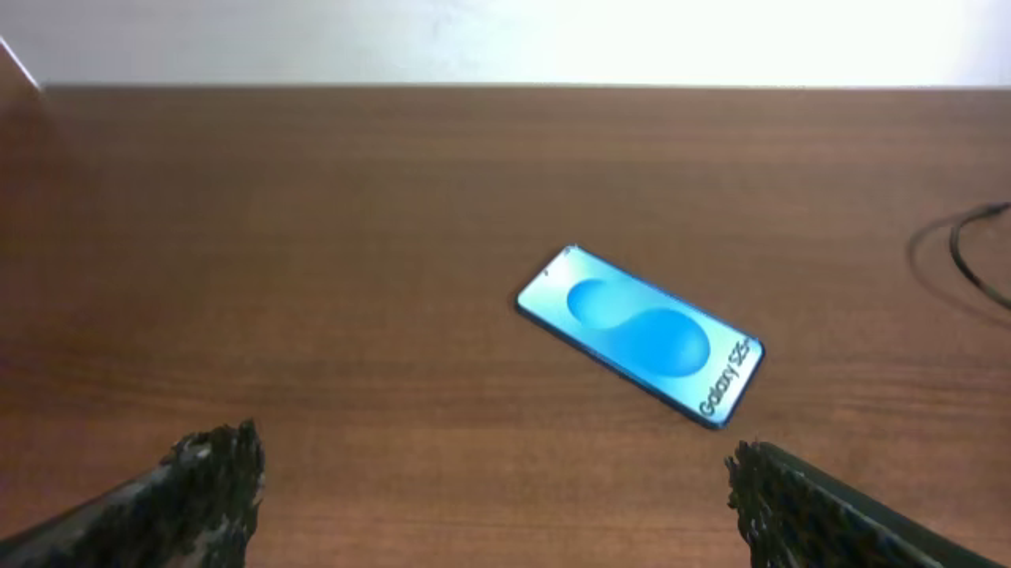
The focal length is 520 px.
What would a ruler say the phone is, lengthwise? -> around 15.7 cm
